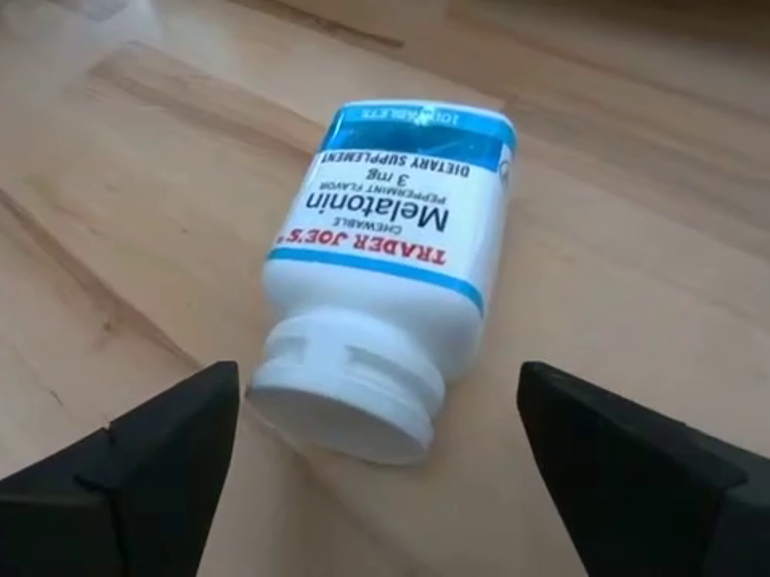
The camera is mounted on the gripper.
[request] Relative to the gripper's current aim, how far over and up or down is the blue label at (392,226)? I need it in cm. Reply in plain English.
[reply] Jog 0.1 centimeters to the right and 2.9 centimeters up.
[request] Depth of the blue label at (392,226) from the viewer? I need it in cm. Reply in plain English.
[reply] Maybe 11.2 centimeters.
